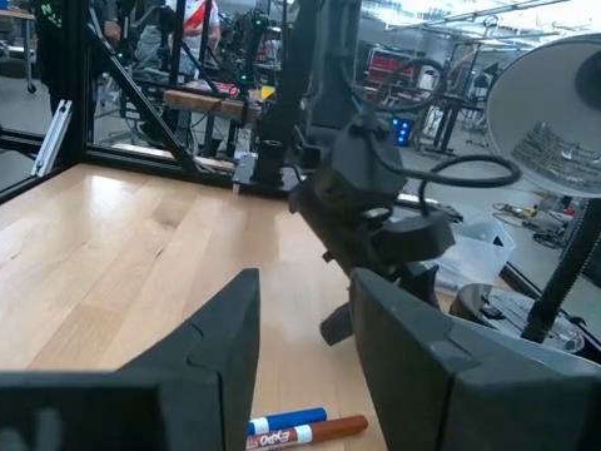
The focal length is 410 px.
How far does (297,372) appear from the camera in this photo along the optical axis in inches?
13.70

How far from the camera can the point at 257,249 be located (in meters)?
0.539

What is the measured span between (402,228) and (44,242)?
1.251 ft

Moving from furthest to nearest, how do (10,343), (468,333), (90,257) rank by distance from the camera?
1. (90,257)
2. (10,343)
3. (468,333)

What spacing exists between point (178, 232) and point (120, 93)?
36.2cm

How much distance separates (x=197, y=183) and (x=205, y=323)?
2.230ft

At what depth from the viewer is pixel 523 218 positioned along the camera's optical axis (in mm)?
3604

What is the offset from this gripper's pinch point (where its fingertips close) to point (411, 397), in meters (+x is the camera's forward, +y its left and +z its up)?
(-0.037, -0.021, -0.012)

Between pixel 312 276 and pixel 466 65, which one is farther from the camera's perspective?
pixel 466 65

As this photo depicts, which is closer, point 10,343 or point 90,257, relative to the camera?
point 10,343

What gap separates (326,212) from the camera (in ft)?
1.302

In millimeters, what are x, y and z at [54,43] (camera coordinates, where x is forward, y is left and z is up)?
(612, 397, 295)

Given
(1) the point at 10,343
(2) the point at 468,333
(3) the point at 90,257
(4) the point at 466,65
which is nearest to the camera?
(2) the point at 468,333

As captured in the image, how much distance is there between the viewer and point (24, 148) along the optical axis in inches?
26.98

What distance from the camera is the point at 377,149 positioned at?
351 mm

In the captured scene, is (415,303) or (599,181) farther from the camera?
(599,181)

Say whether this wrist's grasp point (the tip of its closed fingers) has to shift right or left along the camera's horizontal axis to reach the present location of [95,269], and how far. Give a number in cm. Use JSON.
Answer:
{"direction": "left", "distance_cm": 21.3}

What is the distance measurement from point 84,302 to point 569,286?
1.548 ft

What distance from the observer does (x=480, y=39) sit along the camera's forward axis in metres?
3.806

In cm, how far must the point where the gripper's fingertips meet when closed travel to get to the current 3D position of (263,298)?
33.8

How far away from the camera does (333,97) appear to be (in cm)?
43.5

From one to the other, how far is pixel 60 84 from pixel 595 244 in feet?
2.463

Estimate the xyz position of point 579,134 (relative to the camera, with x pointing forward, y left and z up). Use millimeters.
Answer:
(350, -223, 73)

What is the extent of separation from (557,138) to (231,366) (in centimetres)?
38.0

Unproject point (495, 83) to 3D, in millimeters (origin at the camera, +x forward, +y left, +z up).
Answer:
(356, -161, 119)

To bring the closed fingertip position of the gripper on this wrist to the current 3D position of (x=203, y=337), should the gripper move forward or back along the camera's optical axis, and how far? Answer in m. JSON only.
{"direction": "back", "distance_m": 0.042}

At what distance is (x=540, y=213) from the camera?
3.623 m
